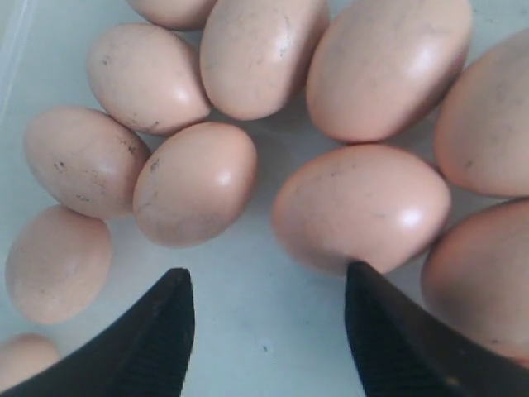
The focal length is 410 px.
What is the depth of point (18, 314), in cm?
24.3
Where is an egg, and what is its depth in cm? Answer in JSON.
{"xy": [360, 206], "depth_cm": 11.7}
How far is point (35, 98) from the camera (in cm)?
23.6
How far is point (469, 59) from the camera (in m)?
0.154
